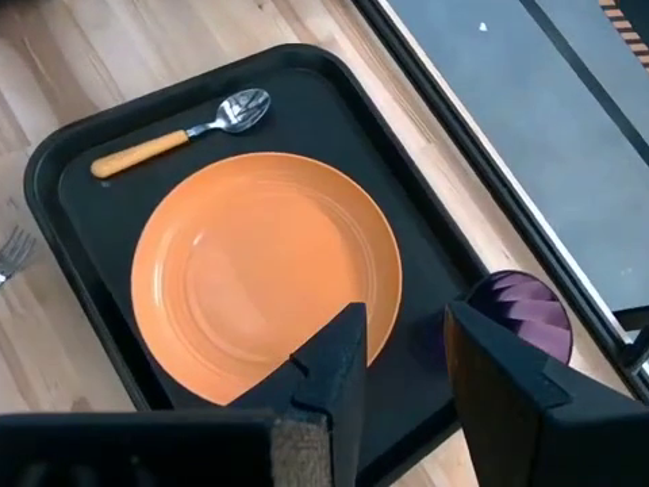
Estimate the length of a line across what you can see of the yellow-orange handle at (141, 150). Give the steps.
Real size ≈ 9.8 cm
Edge pixels: (92, 172), (184, 132)
Size in the image = √((184 - 92)² + (172 - 132)²) = 100 px
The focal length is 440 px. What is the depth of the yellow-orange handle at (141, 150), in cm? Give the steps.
Depth = focal length × real size / size in the image = 440 × 9.8 / 100 = 43.1 cm
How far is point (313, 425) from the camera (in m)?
0.05
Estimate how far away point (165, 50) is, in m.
0.50
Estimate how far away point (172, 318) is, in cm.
40.2
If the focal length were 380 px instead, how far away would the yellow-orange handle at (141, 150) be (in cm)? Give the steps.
Depth = focal length × real size / size in the image = 380 × 9.8 / 100 = 37.2 cm
